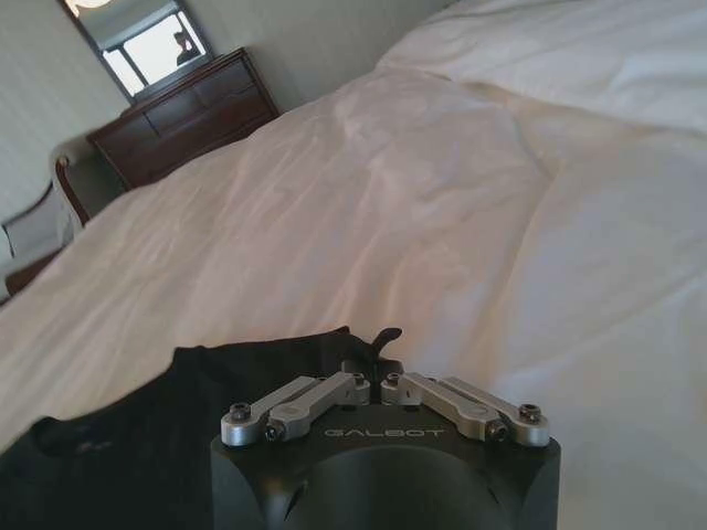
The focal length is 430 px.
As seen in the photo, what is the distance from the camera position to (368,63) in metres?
3.236

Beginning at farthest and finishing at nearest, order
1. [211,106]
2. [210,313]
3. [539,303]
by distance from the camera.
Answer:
[211,106] → [210,313] → [539,303]

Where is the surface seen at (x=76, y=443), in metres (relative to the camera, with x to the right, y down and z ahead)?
(-0.246, 0.158, 0.388)

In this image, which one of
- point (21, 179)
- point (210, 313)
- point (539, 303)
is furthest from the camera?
point (21, 179)

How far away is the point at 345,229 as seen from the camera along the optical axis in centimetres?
52.9

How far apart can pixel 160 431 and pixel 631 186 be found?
16.97 inches

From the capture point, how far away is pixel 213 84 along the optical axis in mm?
2709

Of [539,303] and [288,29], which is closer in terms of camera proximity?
[539,303]

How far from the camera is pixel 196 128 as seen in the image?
2.809 meters

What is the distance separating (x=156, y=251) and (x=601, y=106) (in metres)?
0.711

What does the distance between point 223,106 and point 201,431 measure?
2.790m

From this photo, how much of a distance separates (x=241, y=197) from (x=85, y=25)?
291.1 centimetres

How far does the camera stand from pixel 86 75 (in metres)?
2.995

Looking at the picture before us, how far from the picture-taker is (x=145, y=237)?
888 mm

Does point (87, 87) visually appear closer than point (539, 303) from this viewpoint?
No

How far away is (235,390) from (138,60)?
3332 mm

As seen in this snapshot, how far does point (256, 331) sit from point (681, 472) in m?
0.340

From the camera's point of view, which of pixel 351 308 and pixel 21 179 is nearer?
pixel 351 308

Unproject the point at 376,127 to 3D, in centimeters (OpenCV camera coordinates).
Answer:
(4.9, -25.1, 76.7)

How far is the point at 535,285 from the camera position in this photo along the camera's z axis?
0.303 metres

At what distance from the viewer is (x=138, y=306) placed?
1.961ft

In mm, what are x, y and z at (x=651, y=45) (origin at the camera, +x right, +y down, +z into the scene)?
(281, -207, 398)

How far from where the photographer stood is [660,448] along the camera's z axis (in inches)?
7.83
